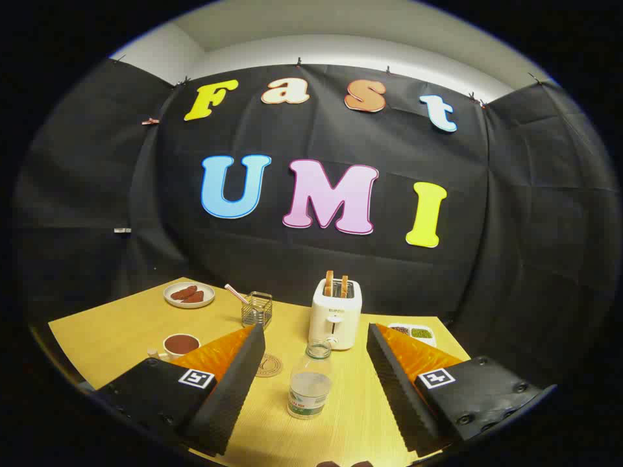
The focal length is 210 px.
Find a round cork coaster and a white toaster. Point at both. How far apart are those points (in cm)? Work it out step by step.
Round cork coaster: pixel (268, 370), depth ≈ 36.8 cm
White toaster: pixel (335, 312), depth ≈ 46.4 cm
Offset in the image plane ≈ 19.5 cm
Depth offset = 46.4 - 36.8 = 9.6 cm
Straight-line distance = √(offset in the image plane² + depth offset²) = √(19.5² + 9.6²) = 21.7 cm
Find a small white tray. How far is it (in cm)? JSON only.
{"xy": [415, 326], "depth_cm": 59.3}
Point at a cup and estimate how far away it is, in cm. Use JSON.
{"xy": [182, 342], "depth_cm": 30.9}
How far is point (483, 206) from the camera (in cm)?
77.1
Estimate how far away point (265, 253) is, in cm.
83.9
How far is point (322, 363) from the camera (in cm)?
21.8
